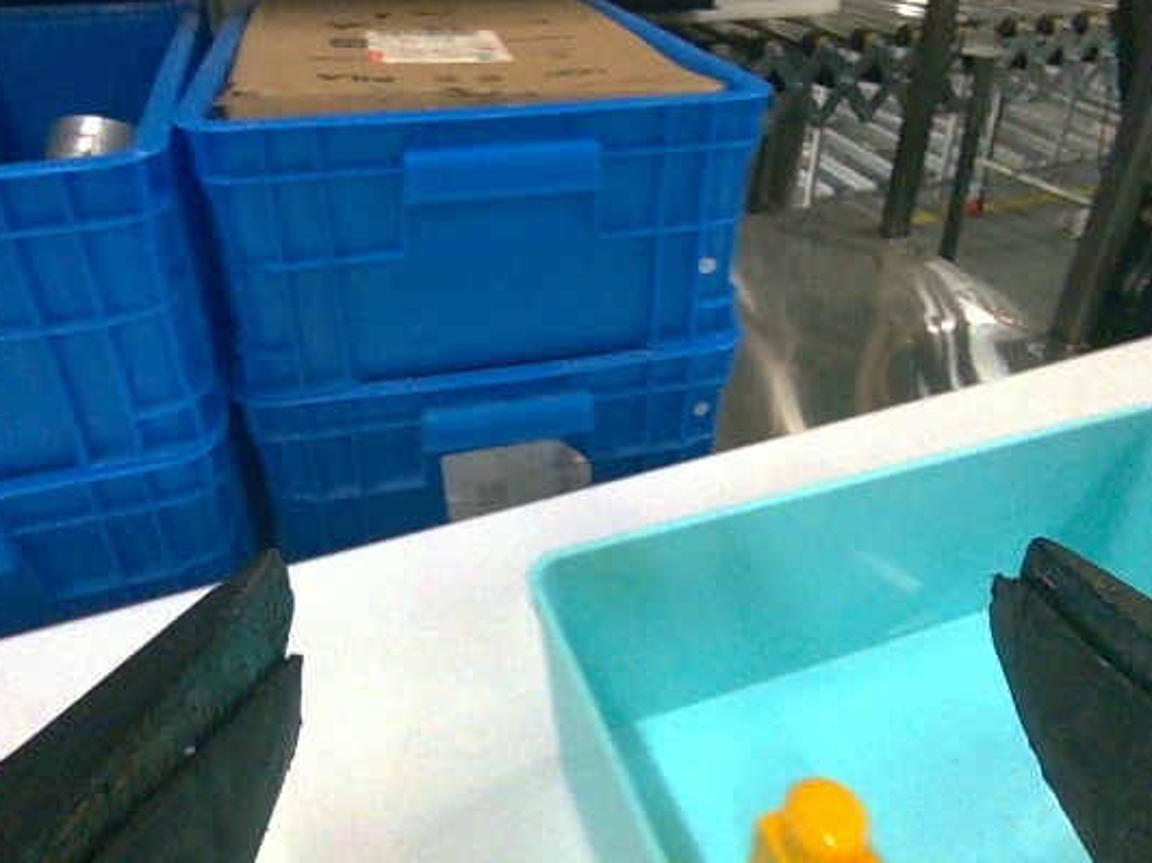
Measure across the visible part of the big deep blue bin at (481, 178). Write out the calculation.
Physical size ≈ 29.6 cm
Edges: (214, 208), (753, 148)
Apparent size = √((753 - 214)² + (208 - 148)²) = 542 px
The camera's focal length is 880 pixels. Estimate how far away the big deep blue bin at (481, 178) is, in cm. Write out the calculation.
Distance from the camera = focal length × physical size / apparent size = 880 × 29.6 / 542 = 48.1 cm
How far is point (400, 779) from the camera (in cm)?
35.4
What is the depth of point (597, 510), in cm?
50.0
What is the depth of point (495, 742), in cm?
36.8
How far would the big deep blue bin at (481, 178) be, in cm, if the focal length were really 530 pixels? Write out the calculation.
Distance from the camera = focal length × physical size / apparent size = 530 × 29.6 / 542 = 28.9 cm
